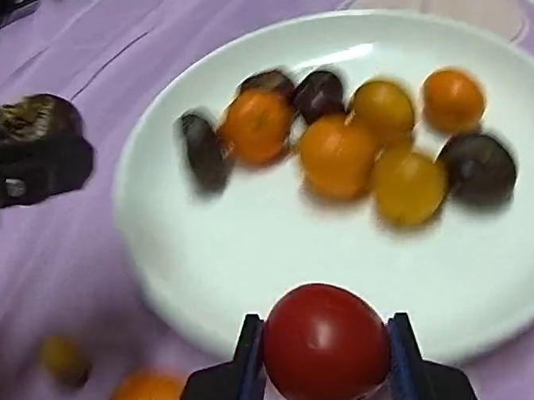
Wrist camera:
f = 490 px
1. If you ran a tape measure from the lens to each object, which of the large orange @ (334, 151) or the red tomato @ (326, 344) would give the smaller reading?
the red tomato
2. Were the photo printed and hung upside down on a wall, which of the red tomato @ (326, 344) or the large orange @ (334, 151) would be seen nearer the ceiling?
the red tomato
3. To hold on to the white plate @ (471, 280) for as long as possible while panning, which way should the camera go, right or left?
right
